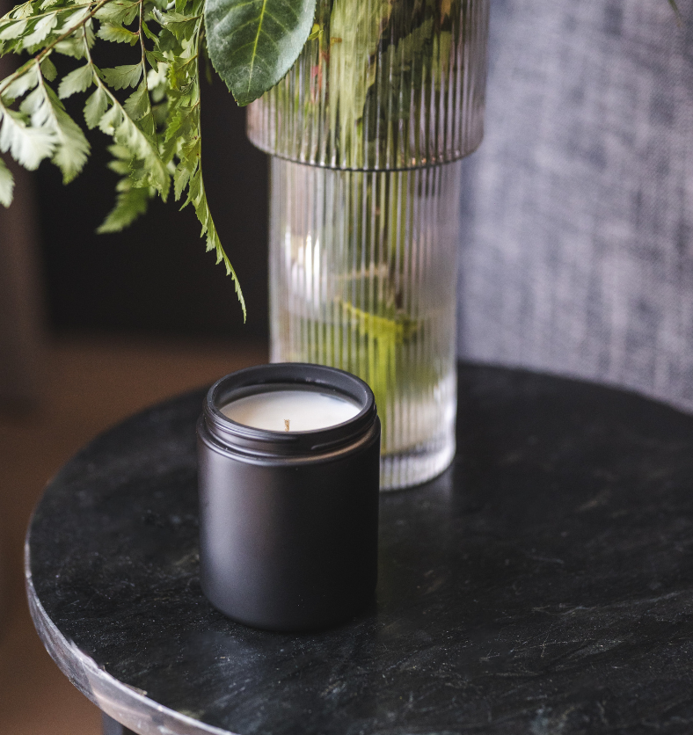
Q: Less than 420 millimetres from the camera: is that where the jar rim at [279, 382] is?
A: No
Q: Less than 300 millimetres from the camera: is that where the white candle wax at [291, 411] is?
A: No
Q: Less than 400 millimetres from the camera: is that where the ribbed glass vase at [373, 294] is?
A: No
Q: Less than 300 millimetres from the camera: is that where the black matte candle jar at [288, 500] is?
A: No
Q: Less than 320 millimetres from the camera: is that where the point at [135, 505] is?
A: No
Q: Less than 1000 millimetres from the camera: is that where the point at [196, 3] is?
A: Yes
